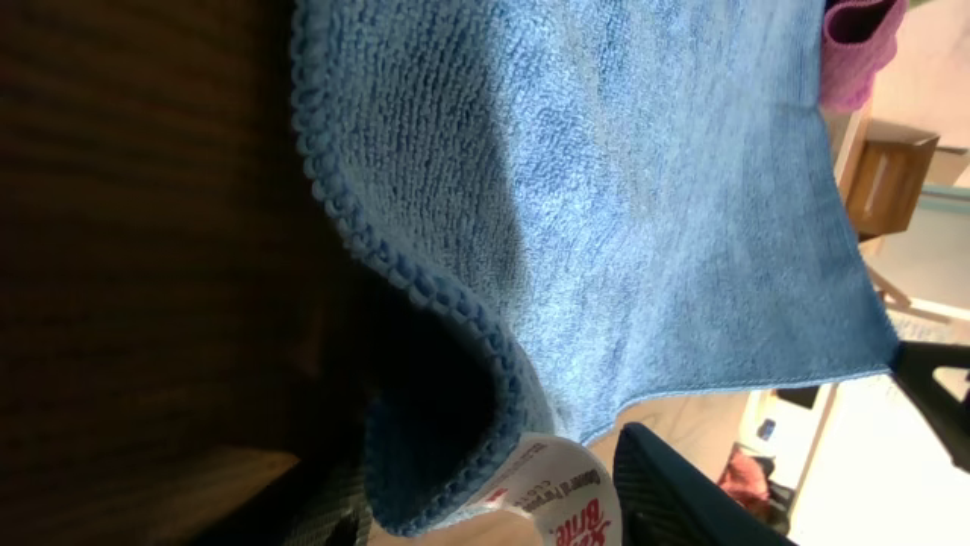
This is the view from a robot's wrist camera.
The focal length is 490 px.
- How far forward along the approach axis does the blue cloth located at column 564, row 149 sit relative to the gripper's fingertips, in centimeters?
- About 4.9cm, forward only.
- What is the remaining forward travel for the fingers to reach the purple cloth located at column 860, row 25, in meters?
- Estimated 0.342m.
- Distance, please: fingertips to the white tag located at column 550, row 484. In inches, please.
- About 0.6in straight-line.
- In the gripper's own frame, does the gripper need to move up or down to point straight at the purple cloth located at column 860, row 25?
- The gripper should go up.
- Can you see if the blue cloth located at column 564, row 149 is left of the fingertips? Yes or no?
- no
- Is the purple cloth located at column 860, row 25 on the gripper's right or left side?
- Right.
